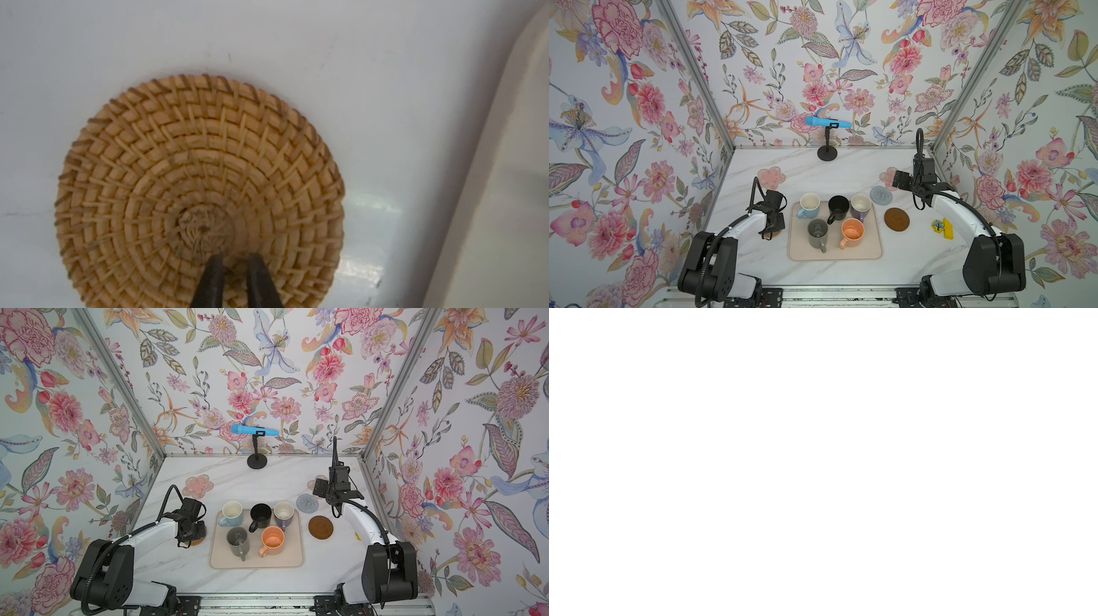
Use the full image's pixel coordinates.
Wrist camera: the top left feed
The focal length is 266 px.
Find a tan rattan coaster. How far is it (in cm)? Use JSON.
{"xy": [201, 177], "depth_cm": 9.5}
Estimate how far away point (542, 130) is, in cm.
9.0
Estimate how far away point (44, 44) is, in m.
0.095
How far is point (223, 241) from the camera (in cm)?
9.7
